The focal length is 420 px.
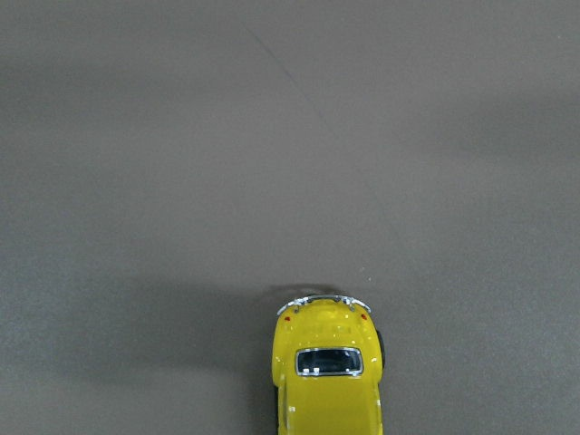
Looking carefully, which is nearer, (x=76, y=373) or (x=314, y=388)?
(x=314, y=388)

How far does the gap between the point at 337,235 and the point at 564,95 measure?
0.423 feet

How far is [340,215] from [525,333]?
0.102 meters

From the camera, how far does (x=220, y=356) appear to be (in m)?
0.200

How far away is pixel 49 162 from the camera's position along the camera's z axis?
21.0cm

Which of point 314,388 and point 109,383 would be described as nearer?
point 314,388

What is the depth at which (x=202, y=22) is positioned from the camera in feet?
0.694

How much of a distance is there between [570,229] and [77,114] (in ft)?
0.811

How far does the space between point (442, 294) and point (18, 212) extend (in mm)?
212

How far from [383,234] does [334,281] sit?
0.107 ft

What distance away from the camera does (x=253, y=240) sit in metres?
0.203

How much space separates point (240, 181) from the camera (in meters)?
0.205

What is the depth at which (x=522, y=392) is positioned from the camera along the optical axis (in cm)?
19.3

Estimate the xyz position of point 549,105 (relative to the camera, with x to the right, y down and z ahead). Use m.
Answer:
(0.125, -0.053, 0.201)

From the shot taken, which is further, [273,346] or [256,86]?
[256,86]

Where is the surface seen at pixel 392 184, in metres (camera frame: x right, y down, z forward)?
(0.050, -0.015, 0.202)

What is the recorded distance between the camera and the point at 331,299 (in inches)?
7.40

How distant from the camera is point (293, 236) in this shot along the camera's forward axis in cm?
20.2

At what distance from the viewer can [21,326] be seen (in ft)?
0.671

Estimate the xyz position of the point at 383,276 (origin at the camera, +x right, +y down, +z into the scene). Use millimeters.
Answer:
(45, 29, 199)

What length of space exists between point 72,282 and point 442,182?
0.187 m
